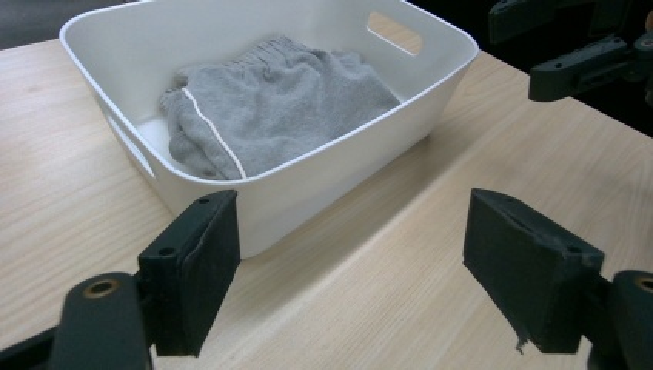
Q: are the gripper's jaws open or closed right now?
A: the jaws are open, with a wide gap between them.
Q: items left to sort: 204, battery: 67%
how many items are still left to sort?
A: 204 items
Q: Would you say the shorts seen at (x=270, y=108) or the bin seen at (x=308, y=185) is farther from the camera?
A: the shorts
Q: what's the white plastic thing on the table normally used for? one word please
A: storage
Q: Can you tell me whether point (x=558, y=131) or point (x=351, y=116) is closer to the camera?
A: point (x=351, y=116)
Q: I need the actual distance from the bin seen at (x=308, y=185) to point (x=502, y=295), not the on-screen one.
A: 0.134 m
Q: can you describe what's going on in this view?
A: a white plastic bin with handle cutouts sits on a light wood table, with a soft grey piece of clothing inside it. black gripper jaws reach in from the bottom of the view, and part of another black mechanism shows at the upper right.
